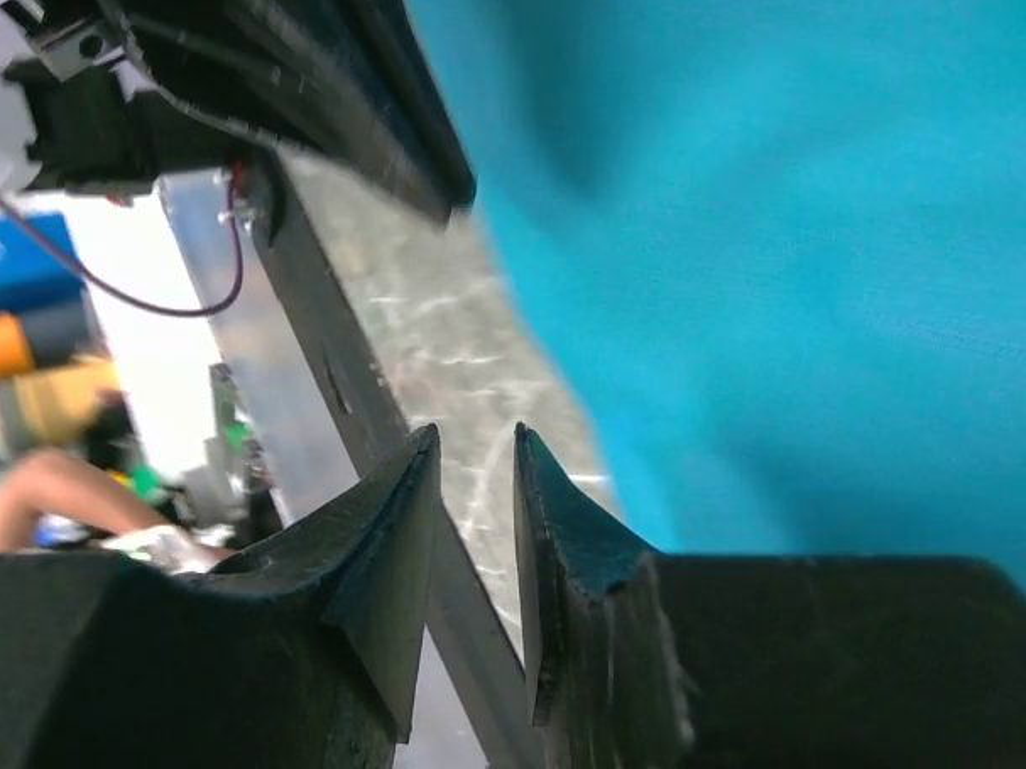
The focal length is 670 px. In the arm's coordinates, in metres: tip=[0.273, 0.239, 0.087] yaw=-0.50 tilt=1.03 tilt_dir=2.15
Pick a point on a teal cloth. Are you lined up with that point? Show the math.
Teal cloth: at (749, 164)
Where the gripper would land if lowered vertically: (686, 364)
Error right in the image ≈ 0.011 m
Error up in the image ≈ 0.055 m
Image right, in the arm's axes = (cos(yaw), sin(yaw)) = (cos(-0.50), sin(-0.50)) = (0.878, -0.479)
Image up, in the arm's axes = (-sin(yaw), cos(yaw)) = (0.479, 0.878)
Move = error right × image right + error up × image up = 0.011 × (0.878, -0.479) + 0.055 × (0.479, 0.878) = (0.036, 0.043) m
Goal = tip + move = (0.273, 0.239) + (0.036, 0.043) = (0.309, 0.282) m
Length of the move = √(0.036² + 0.043²) = 0.056 m
Lined up (within 0.02 m)? 0.056 ≥ 0.02, so no
